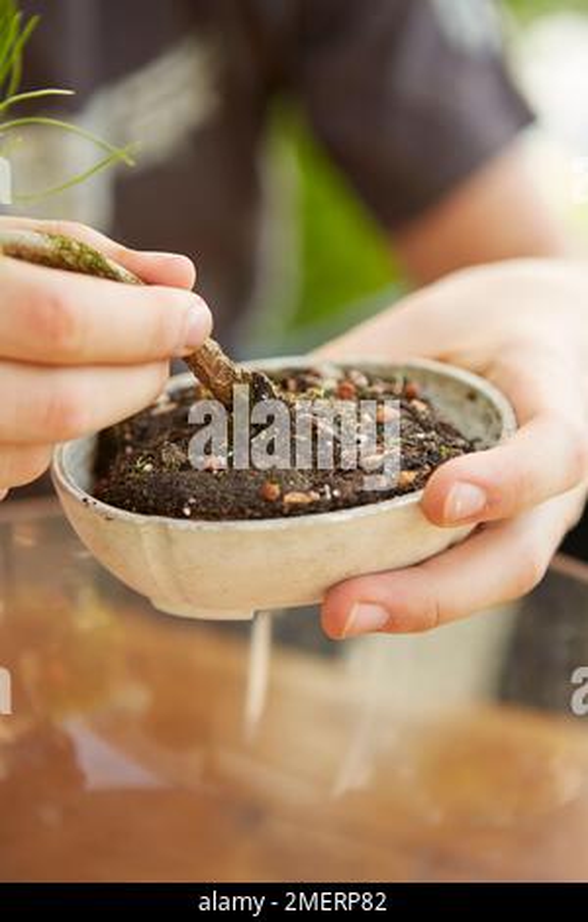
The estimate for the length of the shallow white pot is 11.3 cm.
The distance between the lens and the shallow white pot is 45.0 cm.
